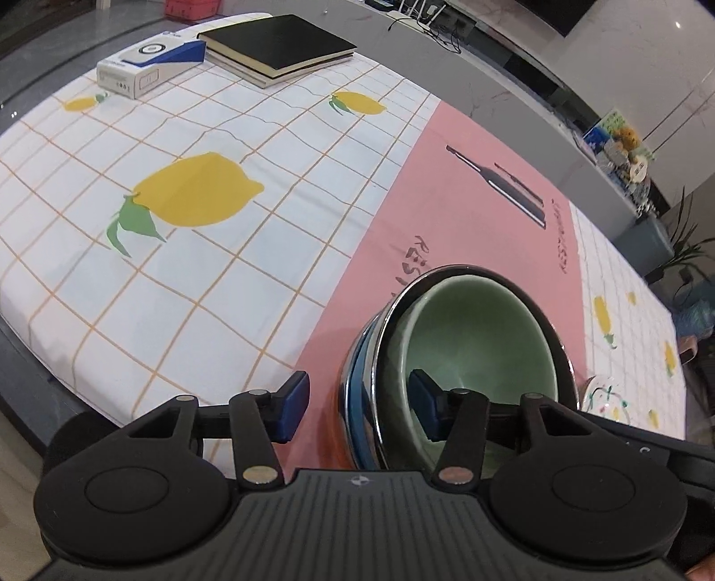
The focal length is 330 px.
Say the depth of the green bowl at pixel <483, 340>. 16 centimetres
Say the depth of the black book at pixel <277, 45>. 33 centimetres
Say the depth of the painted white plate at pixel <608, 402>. 27 centimetres
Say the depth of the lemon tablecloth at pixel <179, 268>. 19 centimetres
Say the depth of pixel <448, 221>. 32 centimetres
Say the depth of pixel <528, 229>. 38 centimetres
